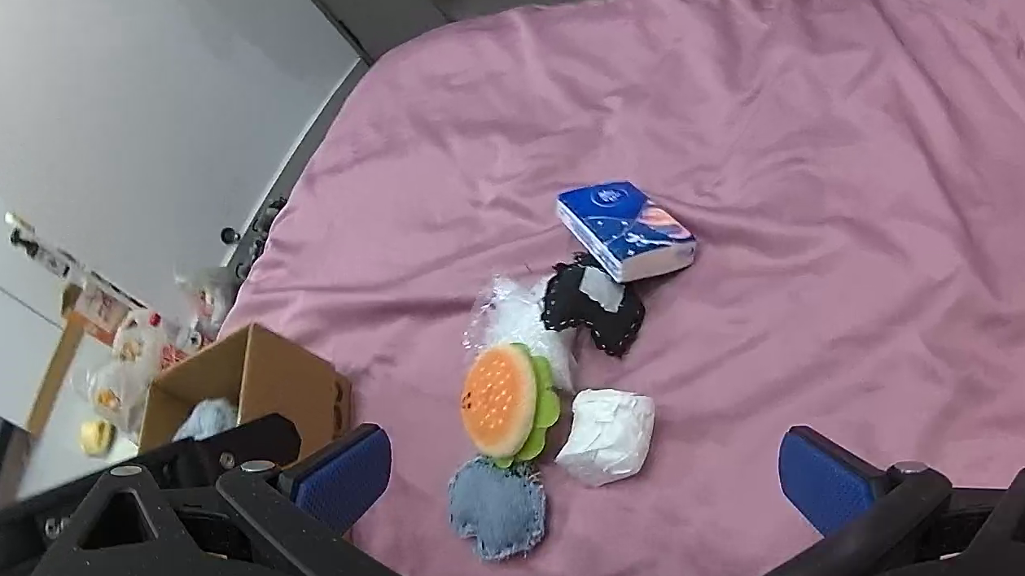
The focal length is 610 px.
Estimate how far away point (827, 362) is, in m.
0.27
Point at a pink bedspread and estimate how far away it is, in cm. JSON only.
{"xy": [851, 170], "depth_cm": 31.0}
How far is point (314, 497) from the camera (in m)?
0.09
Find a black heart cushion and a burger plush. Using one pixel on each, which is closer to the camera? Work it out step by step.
Black heart cushion: pixel (598, 312), depth ≈ 32.4 cm
Burger plush: pixel (505, 402), depth ≈ 29.4 cm
Compare the depths: 29.4 < 32.4
Answer: burger plush
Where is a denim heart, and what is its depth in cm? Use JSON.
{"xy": [501, 508], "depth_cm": 29.2}
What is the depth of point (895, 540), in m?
0.07
